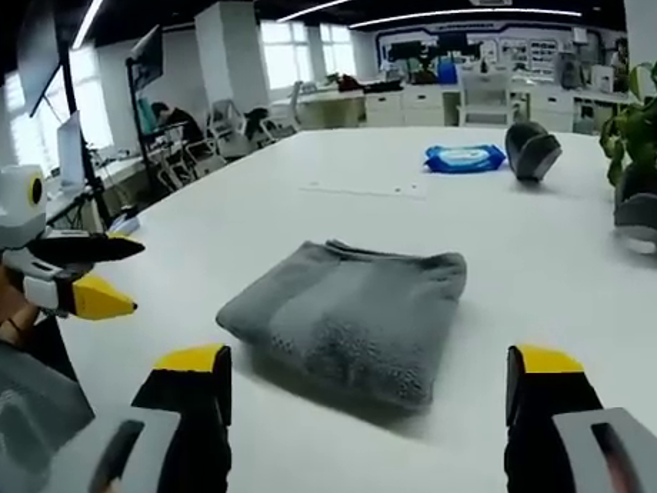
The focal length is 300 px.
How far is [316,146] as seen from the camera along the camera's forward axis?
1012 mm

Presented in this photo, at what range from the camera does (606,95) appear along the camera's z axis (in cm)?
165.4

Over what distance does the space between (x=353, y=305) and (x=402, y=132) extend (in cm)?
87.7

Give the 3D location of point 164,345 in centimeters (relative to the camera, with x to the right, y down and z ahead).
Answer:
(-19.9, 12.3, 31.4)

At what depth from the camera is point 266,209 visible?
59.8 cm

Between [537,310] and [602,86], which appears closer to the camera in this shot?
[537,310]

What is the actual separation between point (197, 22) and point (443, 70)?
406.0 centimetres

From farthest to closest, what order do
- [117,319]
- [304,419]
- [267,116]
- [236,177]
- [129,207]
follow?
[267,116]
[236,177]
[129,207]
[117,319]
[304,419]

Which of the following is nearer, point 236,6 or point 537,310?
point 537,310

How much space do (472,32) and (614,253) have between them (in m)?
6.675

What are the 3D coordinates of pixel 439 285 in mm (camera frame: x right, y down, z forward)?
(99, 36, 258)

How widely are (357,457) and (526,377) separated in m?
0.163

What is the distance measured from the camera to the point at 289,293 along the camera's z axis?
289mm

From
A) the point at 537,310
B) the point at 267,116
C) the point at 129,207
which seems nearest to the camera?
the point at 537,310

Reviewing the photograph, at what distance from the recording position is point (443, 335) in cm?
21.6

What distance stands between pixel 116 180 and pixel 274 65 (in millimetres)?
4604

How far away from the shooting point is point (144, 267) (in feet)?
1.590

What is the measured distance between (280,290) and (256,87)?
5.026 m

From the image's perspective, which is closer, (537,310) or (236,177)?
(537,310)

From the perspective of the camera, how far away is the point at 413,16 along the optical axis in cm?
484.1

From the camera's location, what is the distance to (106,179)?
177.3 cm

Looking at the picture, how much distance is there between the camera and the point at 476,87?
2172 mm

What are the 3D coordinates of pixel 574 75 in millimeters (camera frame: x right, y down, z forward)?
(2603, -1780, 2008)
